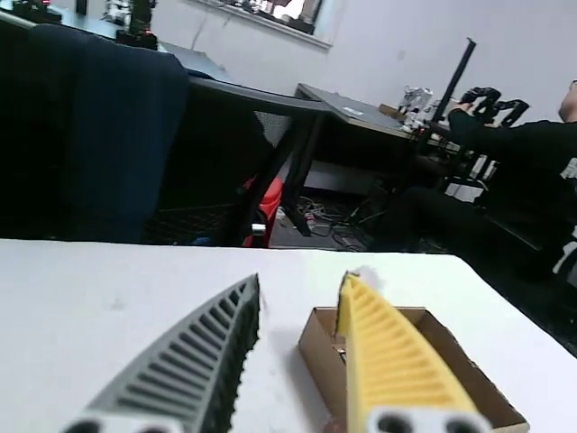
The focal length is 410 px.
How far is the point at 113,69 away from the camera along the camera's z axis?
33.8 cm

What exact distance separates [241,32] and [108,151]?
1440mm

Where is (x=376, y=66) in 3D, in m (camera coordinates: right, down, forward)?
(0.448, -0.681, 1.926)

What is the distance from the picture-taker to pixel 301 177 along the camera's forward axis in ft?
5.980

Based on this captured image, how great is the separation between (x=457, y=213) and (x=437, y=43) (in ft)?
3.216

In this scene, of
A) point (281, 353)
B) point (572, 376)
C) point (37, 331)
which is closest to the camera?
point (37, 331)

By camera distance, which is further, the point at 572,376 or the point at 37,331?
the point at 572,376

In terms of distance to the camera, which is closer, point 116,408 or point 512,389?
point 116,408

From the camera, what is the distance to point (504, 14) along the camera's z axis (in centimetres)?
194.1

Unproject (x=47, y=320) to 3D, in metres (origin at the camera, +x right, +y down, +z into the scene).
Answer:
(-0.181, 0.084, 0.319)

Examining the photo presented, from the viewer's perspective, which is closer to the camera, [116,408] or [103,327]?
[116,408]

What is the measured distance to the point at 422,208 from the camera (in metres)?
1.495

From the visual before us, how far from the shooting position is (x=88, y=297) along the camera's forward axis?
0.350 meters

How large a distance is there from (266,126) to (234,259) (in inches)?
6.68

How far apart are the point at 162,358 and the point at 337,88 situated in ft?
6.422

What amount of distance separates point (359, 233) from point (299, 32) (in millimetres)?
911

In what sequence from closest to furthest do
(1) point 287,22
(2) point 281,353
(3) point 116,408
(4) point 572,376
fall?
1. (3) point 116,408
2. (2) point 281,353
3. (4) point 572,376
4. (1) point 287,22

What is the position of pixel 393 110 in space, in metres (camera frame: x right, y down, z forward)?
(0.520, -0.468, 1.897)

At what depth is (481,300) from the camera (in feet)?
1.908

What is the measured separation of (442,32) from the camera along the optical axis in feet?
6.326

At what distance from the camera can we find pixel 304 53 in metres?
1.775

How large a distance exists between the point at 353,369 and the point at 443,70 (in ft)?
7.312

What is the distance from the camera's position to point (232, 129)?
465 mm
